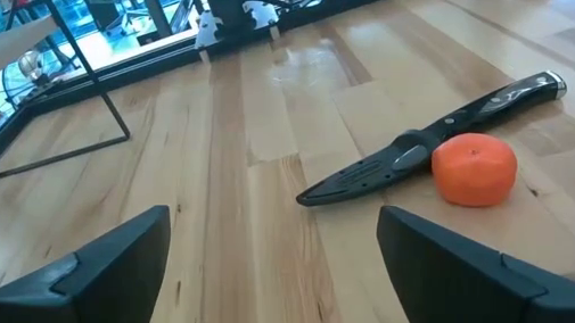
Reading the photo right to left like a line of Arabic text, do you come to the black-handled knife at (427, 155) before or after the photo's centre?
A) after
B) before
B
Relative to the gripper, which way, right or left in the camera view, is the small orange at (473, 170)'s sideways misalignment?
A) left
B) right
B
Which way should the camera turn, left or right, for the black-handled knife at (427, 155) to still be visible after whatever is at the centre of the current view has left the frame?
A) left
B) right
B
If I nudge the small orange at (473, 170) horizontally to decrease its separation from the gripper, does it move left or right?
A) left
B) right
A
